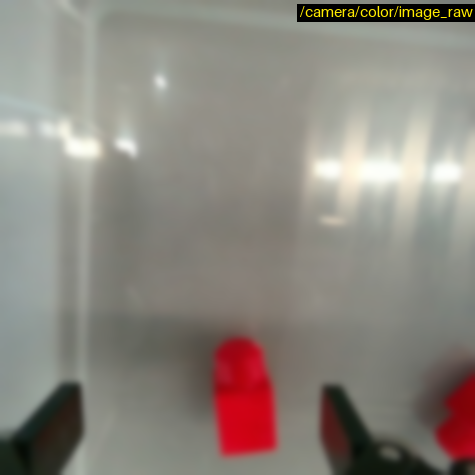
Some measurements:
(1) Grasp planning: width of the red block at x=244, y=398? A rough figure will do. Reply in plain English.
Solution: A grasp on the red block at x=244, y=398 requires a jaw opening of about 3cm.
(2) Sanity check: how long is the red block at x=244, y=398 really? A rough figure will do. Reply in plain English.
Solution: Based on the photo, the length of the red block at x=244, y=398 is estimated at 6cm.
